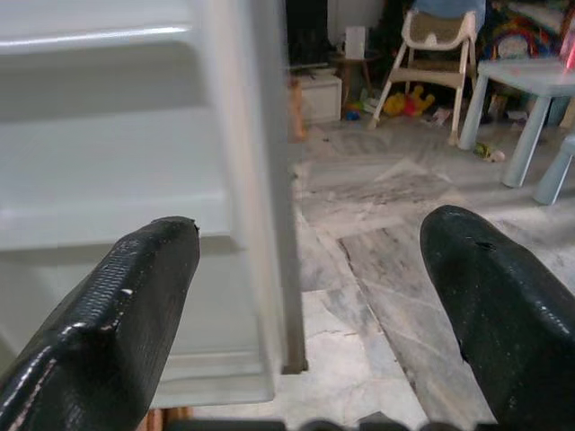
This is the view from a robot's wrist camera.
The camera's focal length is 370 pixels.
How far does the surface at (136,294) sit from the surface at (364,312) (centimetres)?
109.3 centimetres
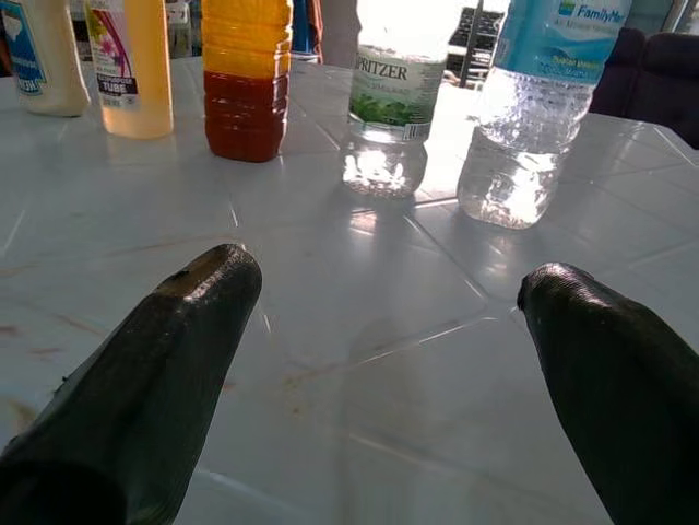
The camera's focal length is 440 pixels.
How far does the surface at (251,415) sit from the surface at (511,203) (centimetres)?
21.0 centimetres
